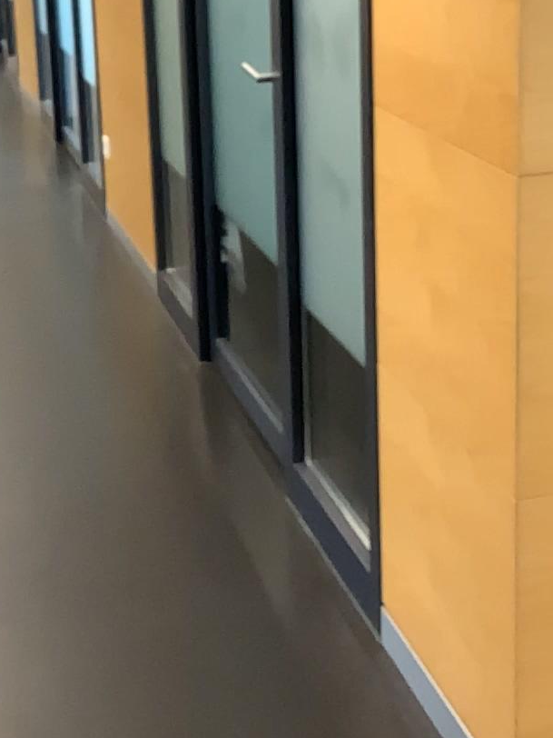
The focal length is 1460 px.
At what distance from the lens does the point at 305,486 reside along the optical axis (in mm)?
3628

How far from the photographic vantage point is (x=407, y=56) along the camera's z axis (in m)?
2.30

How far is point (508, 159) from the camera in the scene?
215 centimetres

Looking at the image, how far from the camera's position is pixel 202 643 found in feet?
9.82

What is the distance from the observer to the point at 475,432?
2.34m

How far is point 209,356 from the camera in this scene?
14.6 ft

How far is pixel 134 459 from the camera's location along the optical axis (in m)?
3.79

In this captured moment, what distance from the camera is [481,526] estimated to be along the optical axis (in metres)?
2.37
